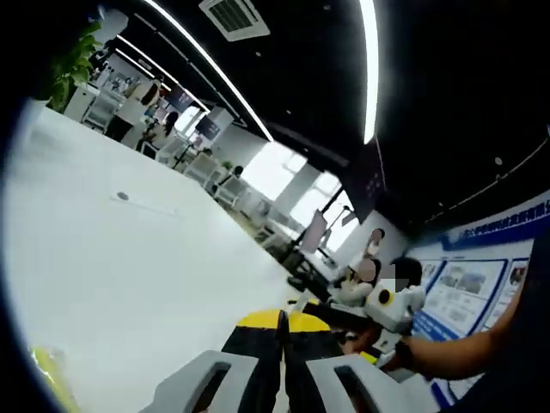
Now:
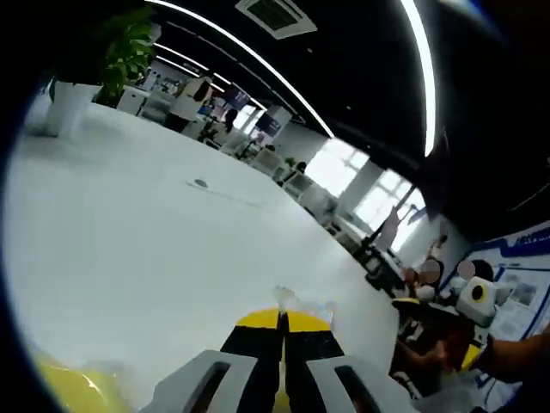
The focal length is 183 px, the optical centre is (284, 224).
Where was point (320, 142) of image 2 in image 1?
[258, 145]
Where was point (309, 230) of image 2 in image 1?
[230, 236]
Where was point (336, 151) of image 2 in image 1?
[274, 154]
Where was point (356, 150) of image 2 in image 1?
[294, 153]
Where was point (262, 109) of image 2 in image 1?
[205, 111]
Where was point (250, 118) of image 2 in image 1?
[193, 119]
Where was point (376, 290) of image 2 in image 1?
[300, 292]
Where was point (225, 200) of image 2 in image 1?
[145, 213]
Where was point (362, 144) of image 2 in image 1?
[300, 148]
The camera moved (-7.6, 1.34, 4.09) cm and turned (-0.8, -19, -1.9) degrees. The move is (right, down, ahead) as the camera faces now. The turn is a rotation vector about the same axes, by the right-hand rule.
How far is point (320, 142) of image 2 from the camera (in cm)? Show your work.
Match in image 1: (258, 145)
Lens distortion: too large to triangulate
Depth by eye ≈ 560.6 cm
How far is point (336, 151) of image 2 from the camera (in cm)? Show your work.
Match in image 1: (274, 154)
Lens distortion: too large to triangulate
Depth by eye ≈ 526.4 cm
